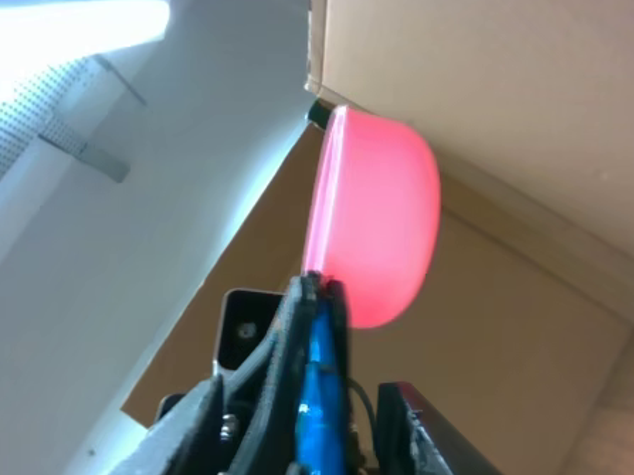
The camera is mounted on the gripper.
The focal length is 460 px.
the spot at pixel 210,175 z distance from camera:
10.3 ft
closest to lens, the spot at pixel 136,196 or the spot at pixel 572,138:
the spot at pixel 572,138
farthest of the spot at pixel 498,0 and the spot at pixel 74,384:
the spot at pixel 74,384
distance camera to the spot at pixel 509,194:
2.9 ft
the spot at pixel 104,423 depth estimate:
9.3 ft
real distance the spot at pixel 74,384 to the spot at pixel 210,175:
5.3 ft
Distance (the spot at pixel 104,423, the spot at pixel 498,0):
10.3 ft
